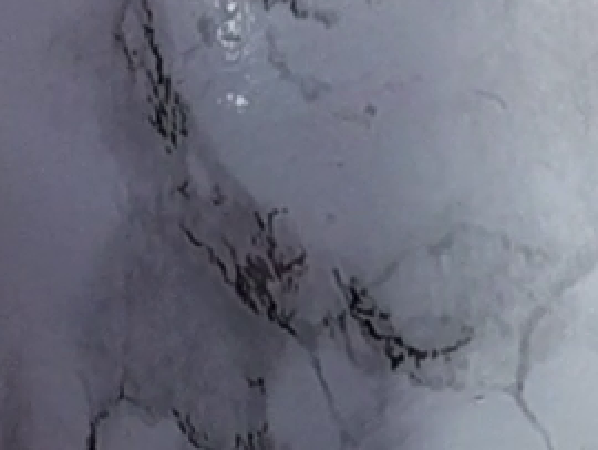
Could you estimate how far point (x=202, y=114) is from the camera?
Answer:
12.1 centimeters
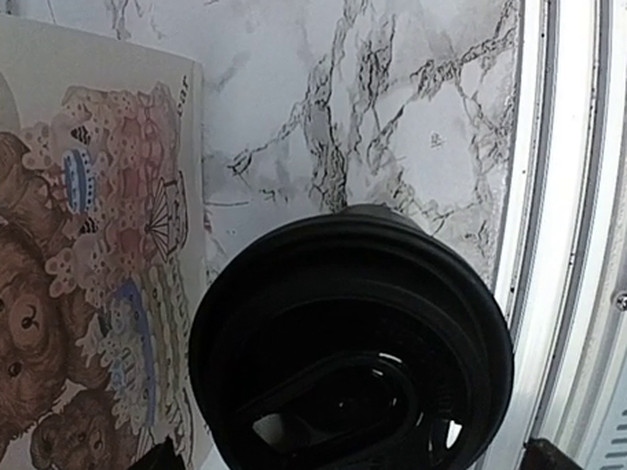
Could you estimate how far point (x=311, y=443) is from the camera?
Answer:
11.0 centimeters
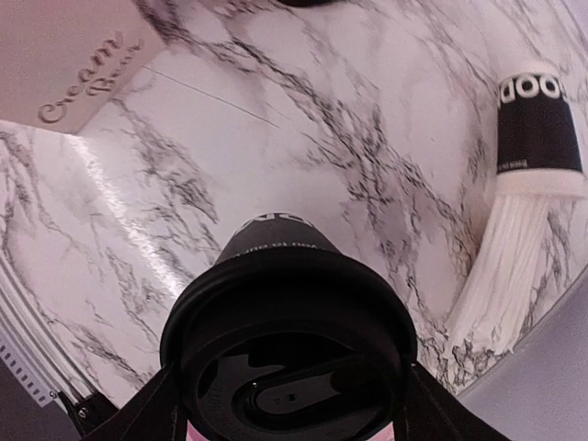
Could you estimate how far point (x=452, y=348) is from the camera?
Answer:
26.7 centimeters
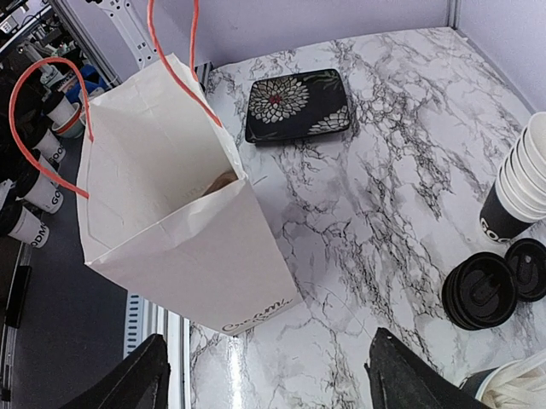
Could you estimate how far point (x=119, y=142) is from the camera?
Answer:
28.9 centimeters
